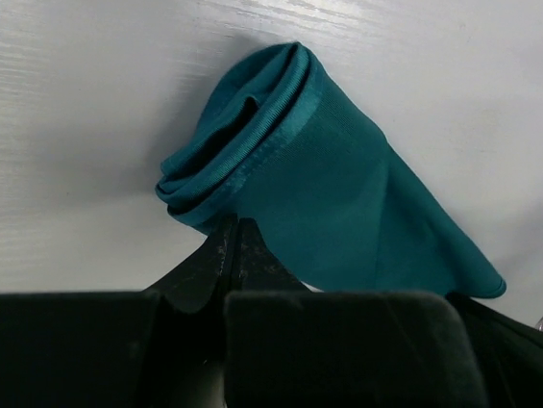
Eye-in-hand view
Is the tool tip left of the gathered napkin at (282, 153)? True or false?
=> True
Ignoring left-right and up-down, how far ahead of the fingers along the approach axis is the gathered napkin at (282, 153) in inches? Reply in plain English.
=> 1.1 inches forward.
